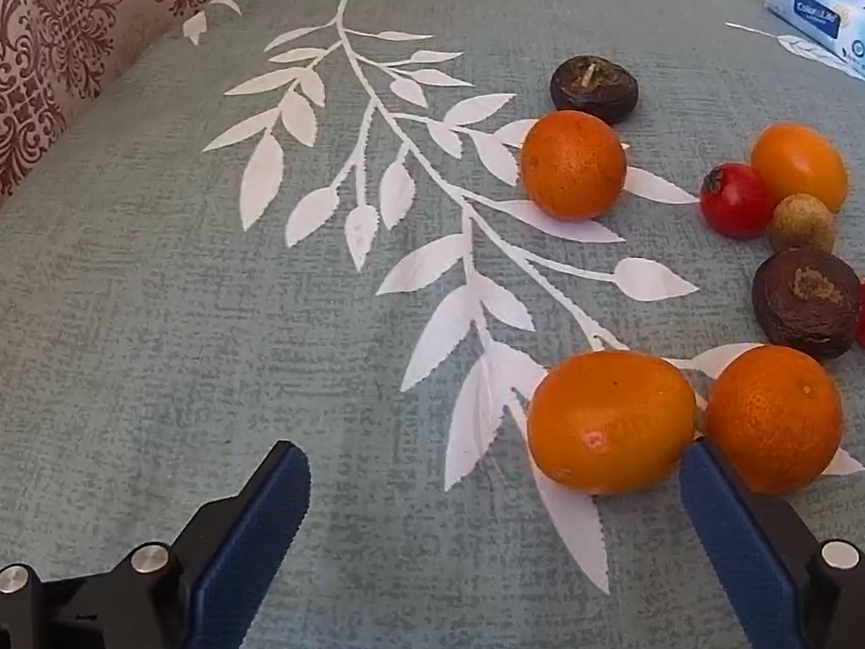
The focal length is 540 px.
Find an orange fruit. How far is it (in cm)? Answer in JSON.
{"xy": [614, 415], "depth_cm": 11.4}
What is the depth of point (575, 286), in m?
0.176
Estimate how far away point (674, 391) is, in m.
0.118
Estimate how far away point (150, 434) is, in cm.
13.2
